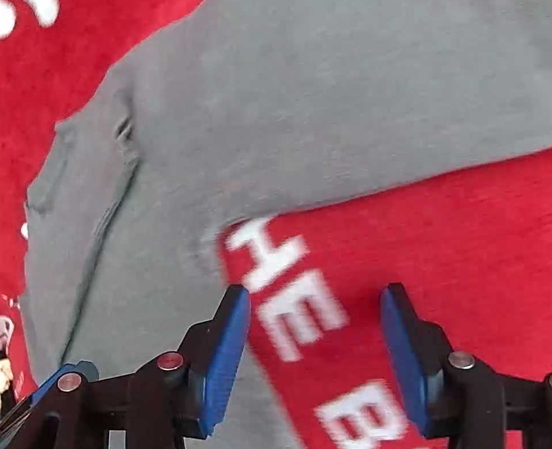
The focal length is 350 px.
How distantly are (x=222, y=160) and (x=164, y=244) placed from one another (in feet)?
0.215

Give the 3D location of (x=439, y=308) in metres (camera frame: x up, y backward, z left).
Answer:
(-0.033, -0.121, -0.061)

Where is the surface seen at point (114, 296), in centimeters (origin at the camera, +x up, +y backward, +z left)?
(-5.3, -23.3, 11.8)

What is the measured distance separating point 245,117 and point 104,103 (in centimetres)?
15.9

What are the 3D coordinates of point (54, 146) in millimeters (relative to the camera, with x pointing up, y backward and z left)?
(78, -318, 242)

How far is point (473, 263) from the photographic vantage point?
0.385 ft

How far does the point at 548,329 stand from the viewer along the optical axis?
4.00 inches

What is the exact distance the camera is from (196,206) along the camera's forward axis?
187 millimetres

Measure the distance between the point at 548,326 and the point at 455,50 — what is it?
0.385ft

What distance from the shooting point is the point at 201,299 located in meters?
0.185

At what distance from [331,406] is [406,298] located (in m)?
0.070

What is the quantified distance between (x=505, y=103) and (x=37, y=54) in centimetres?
34.4

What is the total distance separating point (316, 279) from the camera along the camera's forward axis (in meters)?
0.144

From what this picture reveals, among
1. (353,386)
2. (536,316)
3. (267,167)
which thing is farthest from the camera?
(267,167)

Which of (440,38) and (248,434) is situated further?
(248,434)

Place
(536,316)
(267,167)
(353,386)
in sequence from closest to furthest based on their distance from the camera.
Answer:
(536,316) < (353,386) < (267,167)

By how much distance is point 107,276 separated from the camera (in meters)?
0.240

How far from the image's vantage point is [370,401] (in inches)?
5.04

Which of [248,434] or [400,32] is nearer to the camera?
[400,32]

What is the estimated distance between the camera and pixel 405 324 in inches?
3.45

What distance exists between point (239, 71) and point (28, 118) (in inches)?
10.48

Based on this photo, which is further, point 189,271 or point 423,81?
point 189,271

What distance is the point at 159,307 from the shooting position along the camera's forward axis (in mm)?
203
